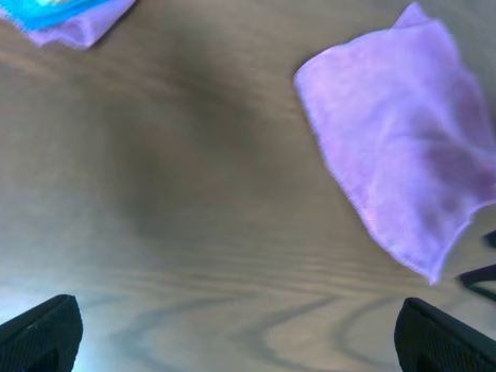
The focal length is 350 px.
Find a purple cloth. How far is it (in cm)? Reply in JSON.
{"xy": [392, 96], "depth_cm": 43.6}
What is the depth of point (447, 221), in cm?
43.5
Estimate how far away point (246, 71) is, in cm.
36.6
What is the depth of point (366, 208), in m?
0.392
